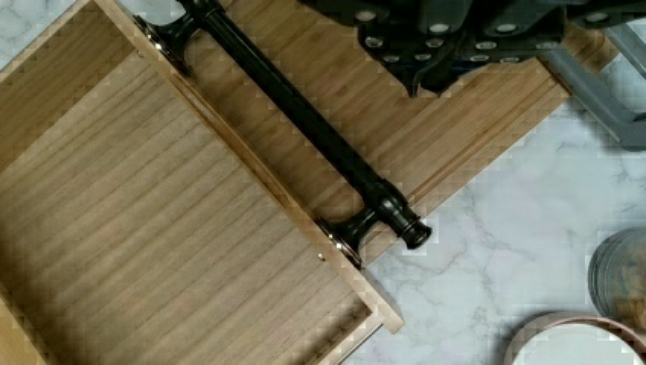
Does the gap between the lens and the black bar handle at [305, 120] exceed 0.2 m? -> yes
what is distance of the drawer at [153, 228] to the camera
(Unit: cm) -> 44.4
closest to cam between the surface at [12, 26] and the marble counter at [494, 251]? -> marble counter at [494, 251]
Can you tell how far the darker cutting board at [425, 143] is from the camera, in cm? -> 42.8
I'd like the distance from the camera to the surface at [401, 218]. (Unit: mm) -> 362
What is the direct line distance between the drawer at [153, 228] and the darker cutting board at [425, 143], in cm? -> 26.7
